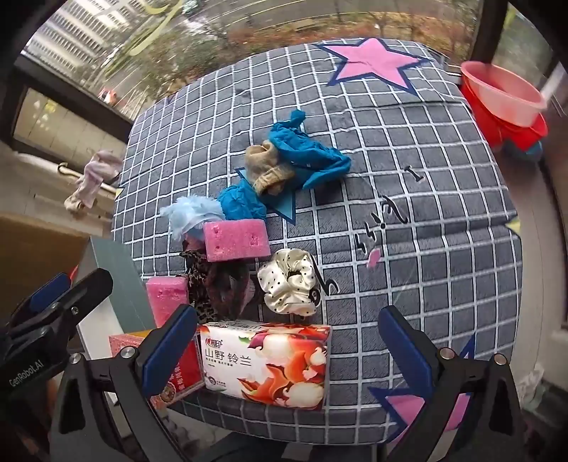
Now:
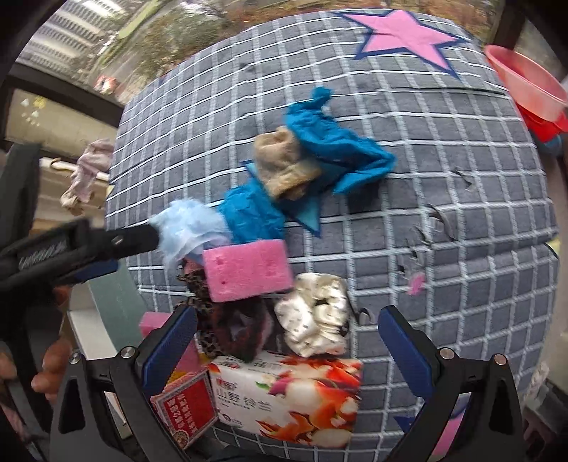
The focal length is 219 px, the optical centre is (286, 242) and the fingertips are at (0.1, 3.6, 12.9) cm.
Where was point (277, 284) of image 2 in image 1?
[258, 251]
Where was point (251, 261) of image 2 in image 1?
[239, 233]
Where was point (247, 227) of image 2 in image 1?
[237, 212]
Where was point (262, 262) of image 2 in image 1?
[248, 234]
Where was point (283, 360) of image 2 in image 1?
[263, 325]
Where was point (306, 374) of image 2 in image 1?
[281, 331]
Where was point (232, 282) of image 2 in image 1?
[224, 246]
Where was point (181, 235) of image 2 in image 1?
[187, 215]
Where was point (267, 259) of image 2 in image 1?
[251, 233]
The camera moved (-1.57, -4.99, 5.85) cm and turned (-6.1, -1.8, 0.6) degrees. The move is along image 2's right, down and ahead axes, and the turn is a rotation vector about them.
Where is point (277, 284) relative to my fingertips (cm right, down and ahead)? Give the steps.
In image 1: (258, 251)
Lens distortion: small
Without the rotation = (258, 251) rotated by (6.1, 1.8, -0.6) degrees = (265, 228)
Disparity in y = 228 − 284 = -56 px
Pixels from centre = 228 − 242 = -14 px
Depth = (focal length × move down − pixels from centre × move ahead) ÷ disparity = (219 × (-4.99) − (-14) × 5.85) ÷ (-56) = (-1092.81 − (-81.9)) ÷ (-56) = -1010.91 ÷ (-56) = 18.1 cm
Right of the camera = (x − centre x) × depth ÷ focal length = (277 − 286) × 18.1 ÷ 219 = -0.7 cm
Down from the camera = (y − centre y) × depth ÷ focal length = (284 − 242) × 18.1 ÷ 219 = 3.5 cm
From the fingertips = (right, down, depth) − fingertips = (-0.7, 3.5, 18.1) − (0.1, 3.6, 12.9) = (-0.8, -0.1, 5.2) cm
Between the fingers? no
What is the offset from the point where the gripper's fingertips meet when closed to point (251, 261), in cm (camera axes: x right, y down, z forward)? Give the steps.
In image 1: (239, 233)
Lens distortion: small
Without the rotation = (239, 233) rotated by (6.1, 1.8, -0.6) degrees = (246, 210)
Disparity in y = 210 − 261 = -51 px
Pixels from centre = 210 − 242 = -32 px
Depth = (focal length × move down − pixels from centre × move ahead) ÷ disparity = (219 × (-4.99) − (-32) × 5.85) ÷ (-51) = (-1092.81 − (-187.2)) ÷ (-51) = -905.61 ÷ (-51) = 17.8 cm
Right of the camera = (x − centre x) × depth ÷ focal length = (251 − 286) × 17.8 ÷ 219 = -2.8 cm
Down from the camera = (y − centre y) × depth ÷ focal length = (261 − 242) × 17.8 ÷ 219 = 1.5 cm
From the fingertips = (right, down, depth) − fingertips = (-2.8, 1.5, 17.8) − (0.1, 3.6, 12.9) = (-2.9, -2.1, 4.9) cm
Between the fingers? no
